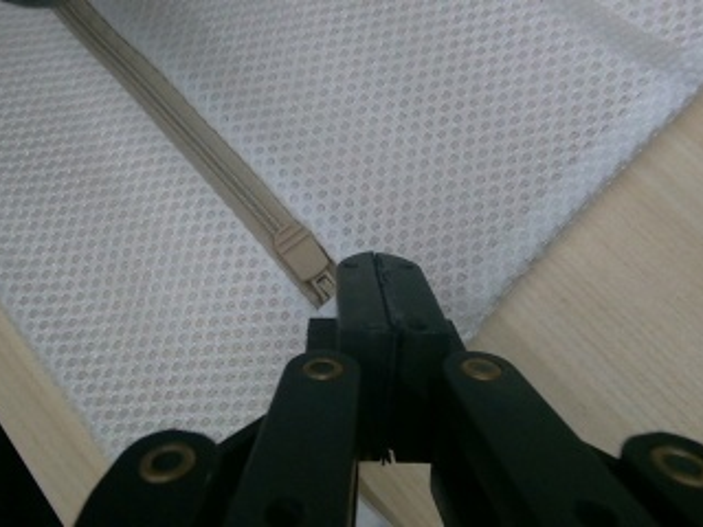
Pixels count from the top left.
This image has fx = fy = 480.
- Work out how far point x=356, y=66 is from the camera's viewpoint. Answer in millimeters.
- Its depth is about 150 mm.
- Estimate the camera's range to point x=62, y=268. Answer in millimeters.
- About 146 mm.
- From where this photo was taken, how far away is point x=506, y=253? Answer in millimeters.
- 136 mm or so.
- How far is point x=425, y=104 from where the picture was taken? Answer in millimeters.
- I'd say 146 mm.
